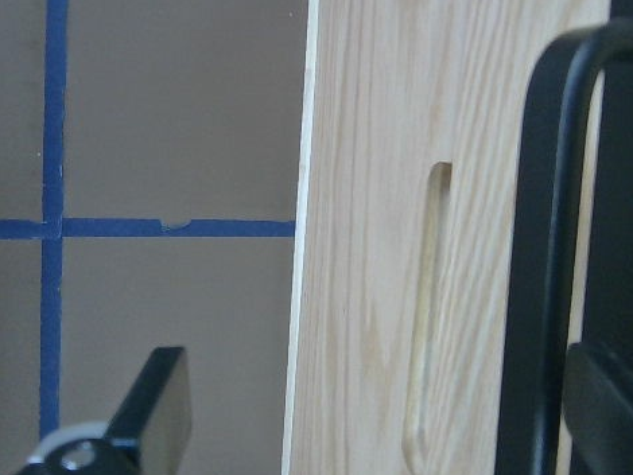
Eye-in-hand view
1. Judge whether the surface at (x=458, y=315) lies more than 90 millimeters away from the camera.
Yes
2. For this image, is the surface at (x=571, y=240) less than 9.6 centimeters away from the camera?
No
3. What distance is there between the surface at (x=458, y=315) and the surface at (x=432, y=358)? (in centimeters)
3.0 centimeters
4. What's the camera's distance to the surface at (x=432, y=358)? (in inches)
9.3 inches
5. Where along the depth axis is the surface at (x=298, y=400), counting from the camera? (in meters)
0.369 meters
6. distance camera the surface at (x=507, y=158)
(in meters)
0.190 meters
